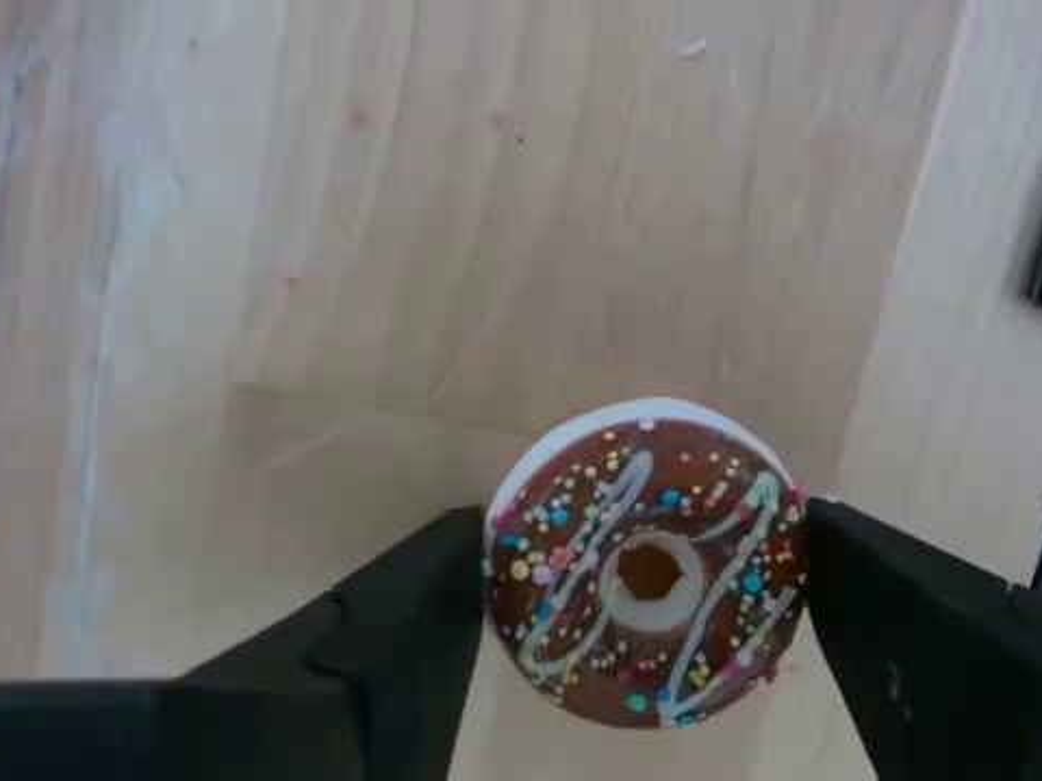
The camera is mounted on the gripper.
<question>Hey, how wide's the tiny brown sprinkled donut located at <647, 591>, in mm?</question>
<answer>I'd estimate 43 millimetres.</answer>
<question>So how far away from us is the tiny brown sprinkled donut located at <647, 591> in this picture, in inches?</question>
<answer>It's 3.8 inches away.</answer>
